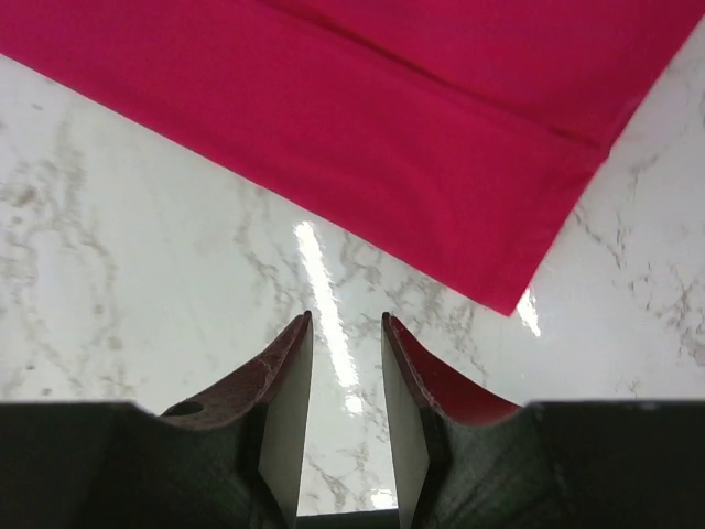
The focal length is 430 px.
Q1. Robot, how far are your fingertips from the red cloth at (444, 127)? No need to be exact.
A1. 0.16 metres in a straight line.

